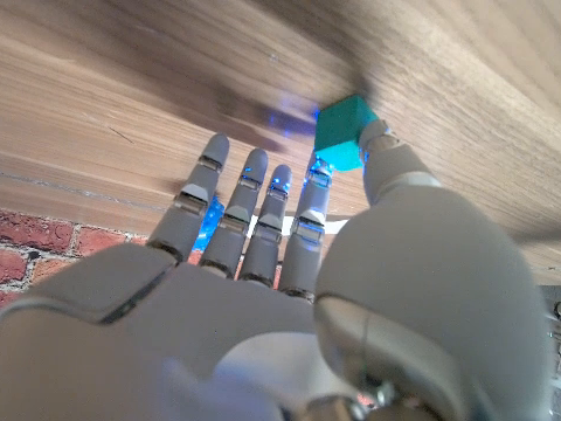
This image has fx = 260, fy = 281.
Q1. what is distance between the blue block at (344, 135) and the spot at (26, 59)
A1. The distance is about 16.9 centimetres.

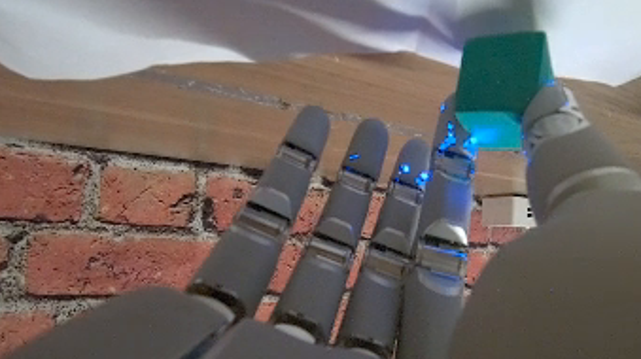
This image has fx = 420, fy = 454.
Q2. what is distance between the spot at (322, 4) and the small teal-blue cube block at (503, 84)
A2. The distance is about 6.3 centimetres.

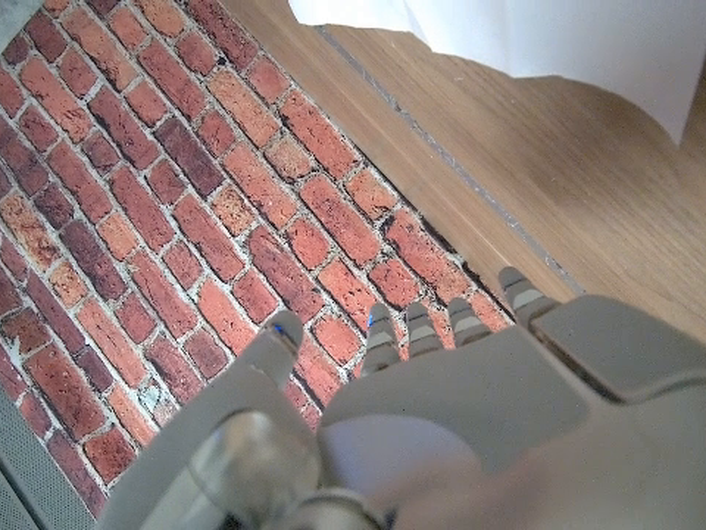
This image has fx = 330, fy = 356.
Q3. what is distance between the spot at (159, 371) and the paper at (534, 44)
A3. The distance is about 73.0 centimetres.

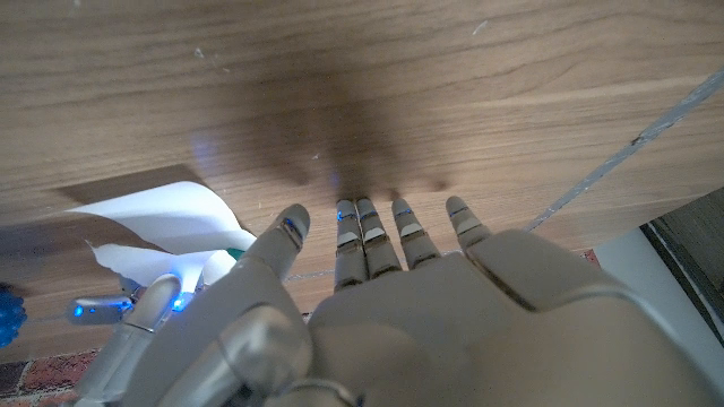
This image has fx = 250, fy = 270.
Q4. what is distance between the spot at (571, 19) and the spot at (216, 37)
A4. The distance is about 14.8 centimetres.

